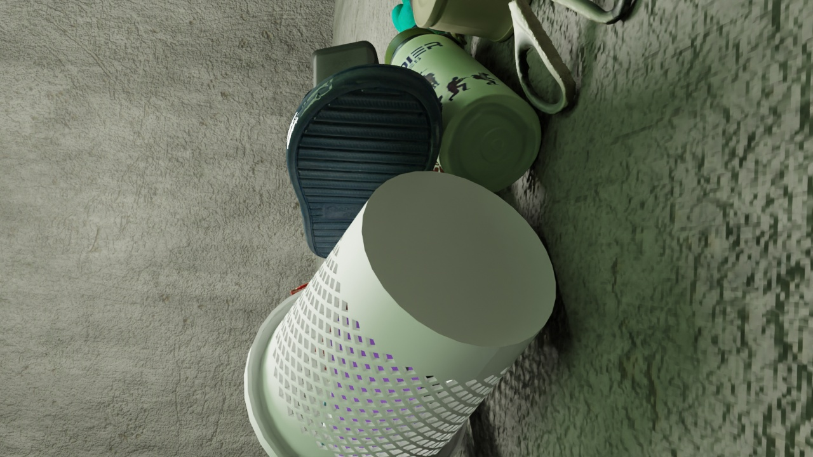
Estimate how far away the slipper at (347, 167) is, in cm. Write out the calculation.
Edges: (326, 79), (325, 258)
Physical size across the line of sight ~ 14.1 cm
Size in the image = sqrt((326 - 325)**2 + (258 - 79)**2) = 179 px
Focal length ~ 580 px
Depth = focal length * physical size / size in the image = 580 * 14.1 / 179 = 45.7 cm
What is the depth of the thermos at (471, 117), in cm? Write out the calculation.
Edges: (386, 51), (526, 171)
Physical size across the line of sight ~ 15.8 cm
Size in the image = sqrt((526 - 386)**2 + (171 - 51)**2) = 184 px
Depth = focal length * physical size / size in the image = 580 * 15.8 / 184 = 49.8 cm
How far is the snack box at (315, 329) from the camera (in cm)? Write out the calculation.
Edges: (325, 273), (324, 371)
Physical size across the line of sight ~ 14.3 cm
Size in the image = sqrt((325 - 324)**2 + (371 - 273)**2) = 98 px
Depth = focal length * physical size / size in the image = 580 * 14.3 / 98 = 84.6 cm
